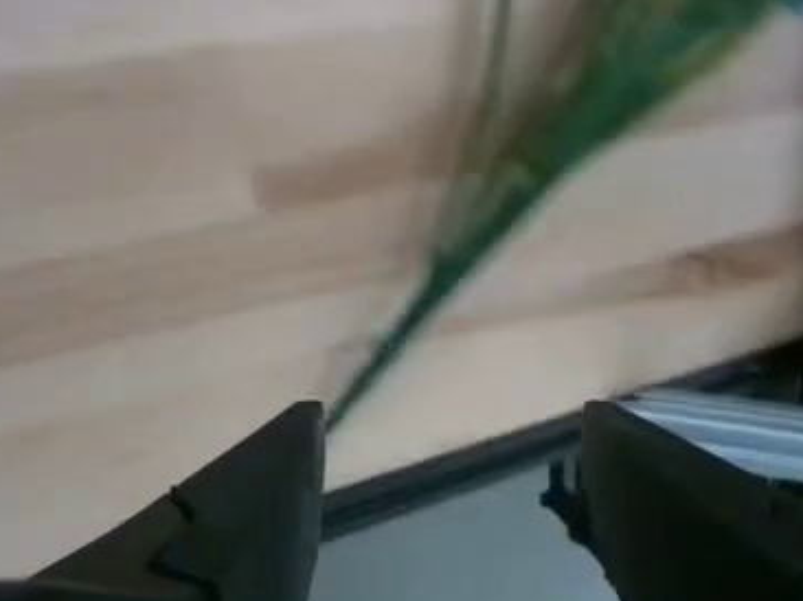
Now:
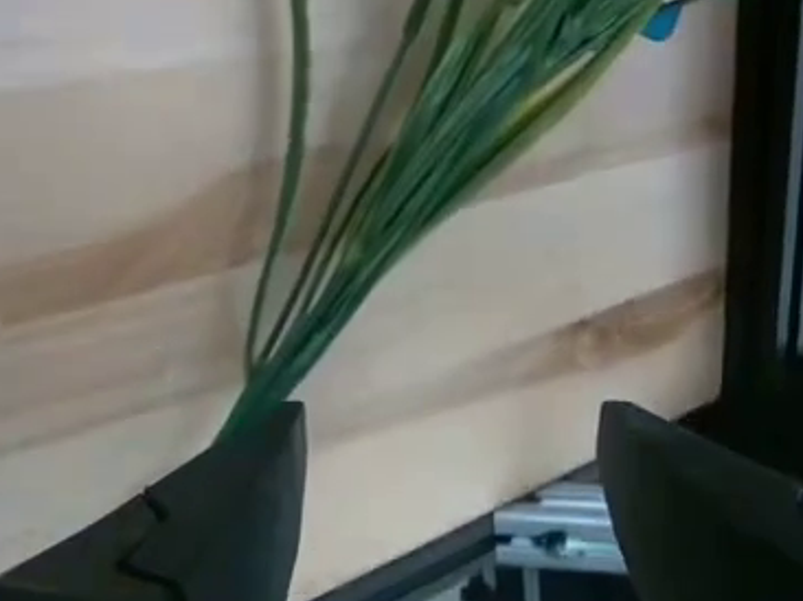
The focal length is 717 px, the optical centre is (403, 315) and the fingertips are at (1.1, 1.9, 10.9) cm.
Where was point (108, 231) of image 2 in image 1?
[343, 145]
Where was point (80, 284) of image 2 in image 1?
[318, 183]
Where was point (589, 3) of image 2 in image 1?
out of view
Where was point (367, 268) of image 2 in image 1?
[532, 191]
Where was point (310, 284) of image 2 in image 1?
[486, 200]
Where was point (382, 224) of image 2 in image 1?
[552, 157]
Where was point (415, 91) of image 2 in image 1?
[587, 48]
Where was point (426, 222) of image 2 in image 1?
[583, 156]
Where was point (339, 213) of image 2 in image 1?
[513, 147]
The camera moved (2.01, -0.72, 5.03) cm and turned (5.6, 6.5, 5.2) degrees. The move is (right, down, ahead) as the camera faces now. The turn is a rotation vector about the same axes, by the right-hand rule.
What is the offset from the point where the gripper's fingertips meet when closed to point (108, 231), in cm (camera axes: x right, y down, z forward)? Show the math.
Same point in image 1: (343, 145)
Lens distortion: small
With the camera's turn undone = (343, 145) rotated by (-5.6, -6.5, -5.2) degrees = (250, 225)
Disparity in x = 250 − 108 = 142 px
Pixels from centre = 250 − 403 = -153 px
Depth = (focal length × move right − pixels from centre × move ahead) / disparity = (717 × 2.01 − (-153) × 5.03) / 142 = (1441.17 − (-769.59)) / 142 = 2210.76 / 142 = 15.6 cm
Right of the camera = (x − centre x) × depth / focal length = (108 − 403) × 15.6 / 717 = -6.4 cm
Down from the camera = (y − centre y) × depth / focal length = (231 − 315) × 15.6 / 717 = -1.8 cm
From the fingertips = (right, down, depth) − fingertips = (-6.4, -1.8, 15.6) − (1.1, 1.9, 10.9) = (-7.5, -3.7, 4.7) cm
Between the fingers? no
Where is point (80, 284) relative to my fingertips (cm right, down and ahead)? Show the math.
Same point in image 1: (318, 183)
Lens distortion: small
With the camera's turn undone = (318, 183) rotated by (-5.6, -6.5, -5.2) degrees = (227, 264)
Disparity in x = 227 − 80 = 147 px
Pixels from centre = 227 − 403 = -176 px
Depth = (focal length × move right − pixels from centre × move ahead) / disparity = (717 × 2.01 − (-176) × 5.03) / 147 = (1441.17 − (-885.28)) / 147 = 2326.45 / 147 = 15.8 cm
Right of the camera = (x − centre x) × depth / focal length = (80 − 403) × 15.8 / 717 = -7.1 cm
Down from the camera = (y − centre y) × depth / focal length = (284 − 315) × 15.8 / 717 = -0.7 cm
From the fingertips = (right, down, depth) − fingertips = (-7.1, -0.7, 15.8) − (1.1, 1.9, 10.9) = (-8.2, -2.6, 4.9) cm
Between the fingers? no
